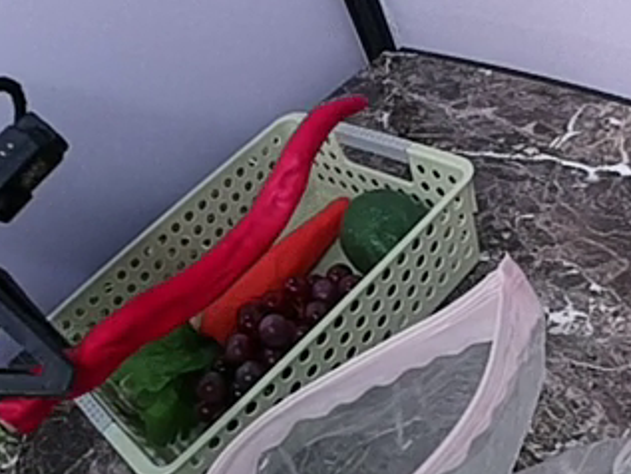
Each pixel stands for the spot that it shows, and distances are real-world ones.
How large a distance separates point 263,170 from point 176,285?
291 millimetres

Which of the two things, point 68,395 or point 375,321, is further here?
point 375,321

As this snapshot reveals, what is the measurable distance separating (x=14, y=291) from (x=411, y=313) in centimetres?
26.1

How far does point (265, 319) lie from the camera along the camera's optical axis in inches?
17.11

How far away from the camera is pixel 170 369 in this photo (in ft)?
1.477

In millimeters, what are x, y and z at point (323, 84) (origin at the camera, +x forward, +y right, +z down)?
(829, 13, -187)

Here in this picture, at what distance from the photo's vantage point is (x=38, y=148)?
0.303 m

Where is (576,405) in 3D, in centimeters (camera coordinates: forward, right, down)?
(39.1, 16.3, 9.7)

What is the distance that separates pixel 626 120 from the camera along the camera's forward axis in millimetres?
568

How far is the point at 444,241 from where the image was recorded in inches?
18.04

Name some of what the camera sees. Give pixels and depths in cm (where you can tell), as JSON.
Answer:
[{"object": "zipper", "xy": [309, 411]}, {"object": "green leaf", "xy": [170, 373], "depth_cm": 44.7}, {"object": "basket", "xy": [417, 275], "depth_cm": 45.0}]

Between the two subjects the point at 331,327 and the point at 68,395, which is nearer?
the point at 68,395

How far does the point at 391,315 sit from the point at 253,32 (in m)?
0.427

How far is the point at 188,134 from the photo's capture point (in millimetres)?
728

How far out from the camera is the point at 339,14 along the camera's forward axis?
815mm

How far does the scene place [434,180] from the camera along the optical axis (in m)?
0.488

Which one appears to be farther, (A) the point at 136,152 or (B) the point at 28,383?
(A) the point at 136,152

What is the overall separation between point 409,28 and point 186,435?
0.554m
